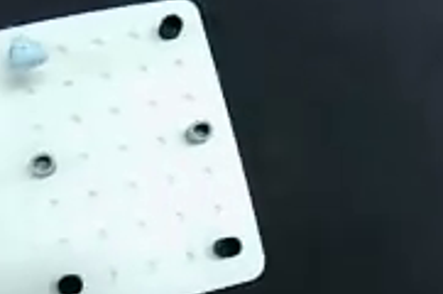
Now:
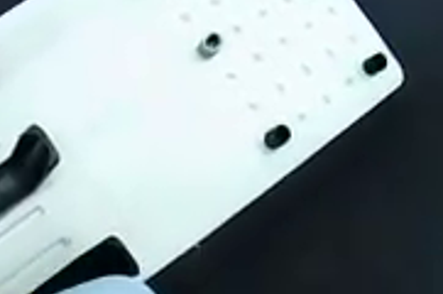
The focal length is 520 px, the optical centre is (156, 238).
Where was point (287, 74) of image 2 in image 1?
[118, 223]
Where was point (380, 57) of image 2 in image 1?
[236, 243]
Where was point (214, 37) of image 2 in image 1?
[46, 159]
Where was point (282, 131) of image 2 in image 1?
[77, 282]
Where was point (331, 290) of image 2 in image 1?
out of view
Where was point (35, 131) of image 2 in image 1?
out of view
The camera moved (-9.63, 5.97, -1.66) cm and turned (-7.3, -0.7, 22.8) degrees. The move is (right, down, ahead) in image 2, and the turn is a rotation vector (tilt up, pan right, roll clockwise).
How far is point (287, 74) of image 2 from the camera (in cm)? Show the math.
In image 1: (118, 223)
Lens distortion: too large to triangulate
Estimated depth ~ 26.9 cm
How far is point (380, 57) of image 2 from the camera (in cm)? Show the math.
In image 1: (236, 243)
Lens distortion: too large to triangulate
Estimated depth ~ 26.7 cm
